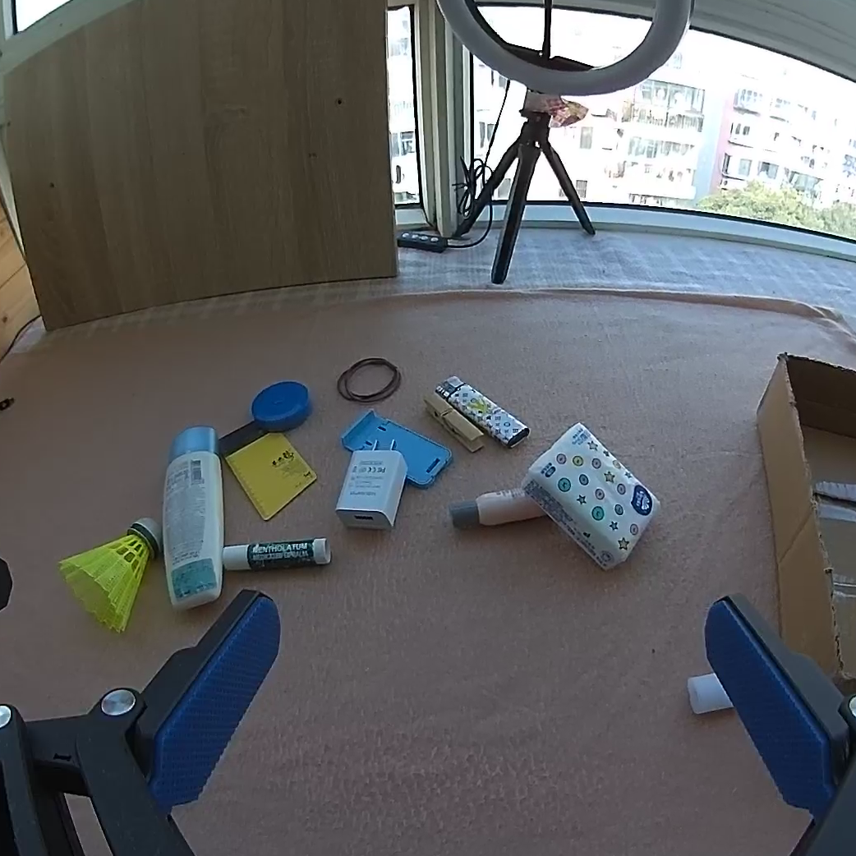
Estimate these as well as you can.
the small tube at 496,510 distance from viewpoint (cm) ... 31.1
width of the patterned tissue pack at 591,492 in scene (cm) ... 7.6
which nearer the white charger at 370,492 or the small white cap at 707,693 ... small white cap
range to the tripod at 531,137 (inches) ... 19.2
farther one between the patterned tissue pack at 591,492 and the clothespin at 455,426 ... clothespin
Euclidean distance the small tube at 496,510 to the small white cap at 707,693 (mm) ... 167
